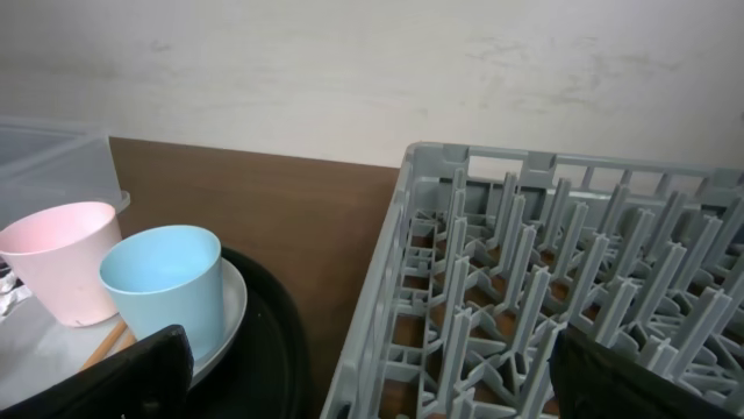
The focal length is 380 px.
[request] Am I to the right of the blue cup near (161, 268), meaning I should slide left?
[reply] Yes.
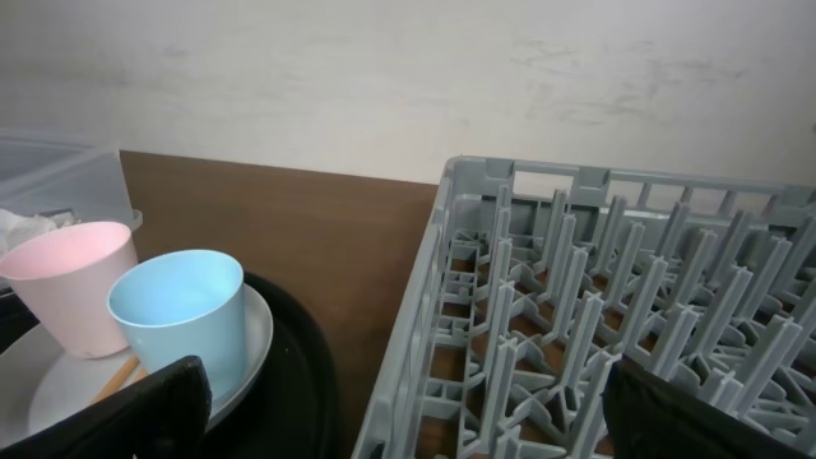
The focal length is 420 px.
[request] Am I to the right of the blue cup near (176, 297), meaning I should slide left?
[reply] Yes.
